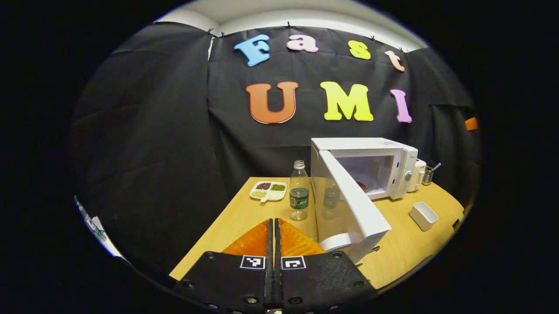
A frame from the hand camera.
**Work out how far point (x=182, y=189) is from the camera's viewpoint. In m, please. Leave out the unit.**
0.572

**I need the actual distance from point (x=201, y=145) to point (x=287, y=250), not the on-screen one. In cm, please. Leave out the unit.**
75.3

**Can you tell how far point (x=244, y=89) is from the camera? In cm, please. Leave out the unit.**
72.1

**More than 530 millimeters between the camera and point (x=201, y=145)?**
yep

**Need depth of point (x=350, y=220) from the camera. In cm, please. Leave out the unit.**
11.9

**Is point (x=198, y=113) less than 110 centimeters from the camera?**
yep

